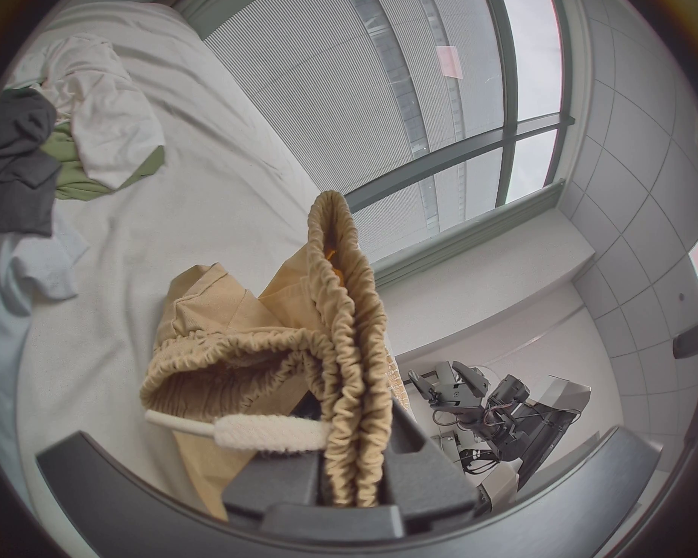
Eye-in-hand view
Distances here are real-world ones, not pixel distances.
the point at 496,298 ↔ the point at 356,183 distance	1.7 metres
the point at 317,183 to the point at 416,356 straight line	2.1 metres
estimated depth of the point at 441,135	1.1 metres
viewer distance to the point at 356,183	1.3 metres
the point at 489,327 z distance from camera	2.1 metres
the point at 416,356 range from camera	2.2 metres
camera depth of the point at 317,183	1.3 metres
